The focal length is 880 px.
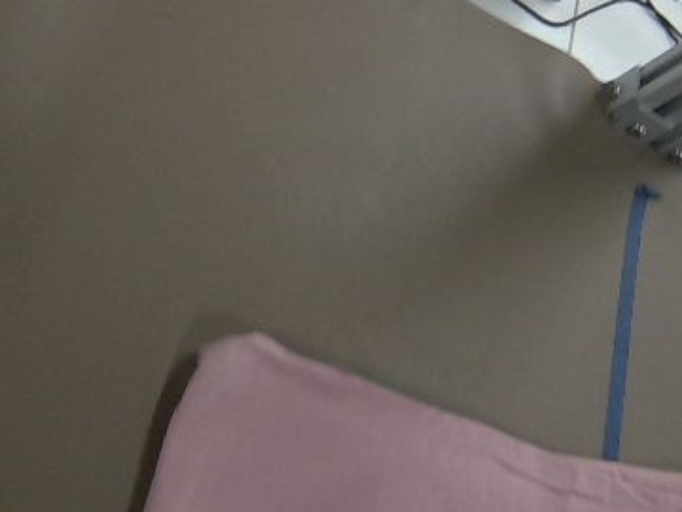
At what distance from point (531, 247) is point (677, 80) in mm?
124

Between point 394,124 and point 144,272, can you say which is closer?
point 144,272

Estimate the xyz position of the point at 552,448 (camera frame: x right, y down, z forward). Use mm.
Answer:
(98, 89, 418)

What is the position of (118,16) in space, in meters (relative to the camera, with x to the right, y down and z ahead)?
(-0.098, -0.105, 0.380)

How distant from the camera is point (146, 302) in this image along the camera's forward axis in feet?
1.135

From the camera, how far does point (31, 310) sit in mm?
324

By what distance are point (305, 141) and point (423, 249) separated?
76 mm

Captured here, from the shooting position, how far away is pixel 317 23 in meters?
0.435

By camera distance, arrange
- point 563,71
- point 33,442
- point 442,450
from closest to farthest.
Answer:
point 33,442 → point 442,450 → point 563,71

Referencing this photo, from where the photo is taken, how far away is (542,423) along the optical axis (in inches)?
16.53

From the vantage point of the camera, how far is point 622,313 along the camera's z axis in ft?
1.539

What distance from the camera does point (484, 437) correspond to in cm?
40.0

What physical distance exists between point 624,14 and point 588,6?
0.136ft

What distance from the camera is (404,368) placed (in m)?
0.393

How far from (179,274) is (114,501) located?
3.51 inches

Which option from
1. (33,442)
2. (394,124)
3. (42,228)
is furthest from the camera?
(394,124)

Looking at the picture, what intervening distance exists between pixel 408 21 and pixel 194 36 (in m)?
0.127

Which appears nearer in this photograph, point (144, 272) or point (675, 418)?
point (144, 272)

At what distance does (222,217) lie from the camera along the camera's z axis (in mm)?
374

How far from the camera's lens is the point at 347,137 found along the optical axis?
0.420 m

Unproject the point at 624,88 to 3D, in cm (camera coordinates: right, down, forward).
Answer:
(16.4, -9.7, 50.5)

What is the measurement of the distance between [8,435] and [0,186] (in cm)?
9.2
